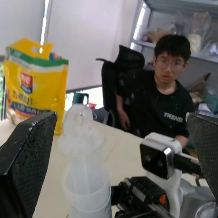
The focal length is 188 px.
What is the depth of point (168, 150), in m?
0.21
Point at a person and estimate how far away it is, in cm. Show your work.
Pixel: (166, 101)
Edges: (115, 96), (187, 91)
Apparent size = sqrt((187 - 115)^2 + (96 - 91)^2) = 72 px
Real size: about 43.7 cm
Distance = focal length * real size / apparent size = 188 * 43.7 / 72 = 114.1 cm
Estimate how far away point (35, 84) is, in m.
0.54
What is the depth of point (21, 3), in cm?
81.7
